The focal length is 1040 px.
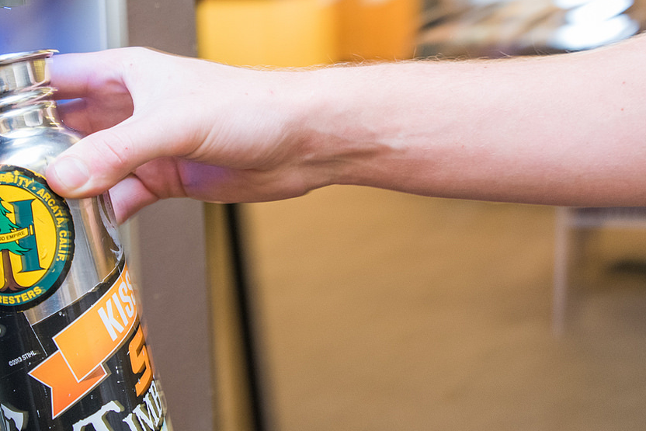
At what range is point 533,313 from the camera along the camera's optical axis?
142 inches

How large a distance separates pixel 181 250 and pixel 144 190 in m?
0.33

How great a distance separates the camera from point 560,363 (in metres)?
3.20

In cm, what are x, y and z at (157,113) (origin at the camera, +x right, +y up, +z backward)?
(-11, 7, -66)

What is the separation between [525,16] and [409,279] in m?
1.58

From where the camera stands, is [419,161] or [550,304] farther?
[550,304]

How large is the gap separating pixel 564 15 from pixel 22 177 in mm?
4534

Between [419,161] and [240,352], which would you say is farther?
[240,352]

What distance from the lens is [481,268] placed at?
407 cm

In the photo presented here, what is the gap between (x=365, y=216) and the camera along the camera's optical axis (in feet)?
16.1

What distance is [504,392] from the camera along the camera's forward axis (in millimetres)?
3012

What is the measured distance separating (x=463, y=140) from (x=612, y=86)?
0.39 ft

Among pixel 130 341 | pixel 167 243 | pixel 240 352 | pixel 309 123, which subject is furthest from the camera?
pixel 240 352

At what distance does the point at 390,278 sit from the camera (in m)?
3.99

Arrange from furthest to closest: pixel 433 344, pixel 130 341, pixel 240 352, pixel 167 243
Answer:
pixel 433 344 > pixel 240 352 > pixel 167 243 > pixel 130 341

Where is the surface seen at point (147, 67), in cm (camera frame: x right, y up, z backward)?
(-12, 10, -69)

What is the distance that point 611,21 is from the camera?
5552mm

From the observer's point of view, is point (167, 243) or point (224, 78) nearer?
point (224, 78)

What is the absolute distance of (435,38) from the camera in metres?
4.39

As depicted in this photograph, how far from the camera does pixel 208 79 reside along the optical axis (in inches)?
27.8

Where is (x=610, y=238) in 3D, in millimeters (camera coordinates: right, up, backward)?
(1201, -87, -4451)

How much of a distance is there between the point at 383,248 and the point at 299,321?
0.88 m

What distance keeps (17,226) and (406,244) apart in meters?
3.88
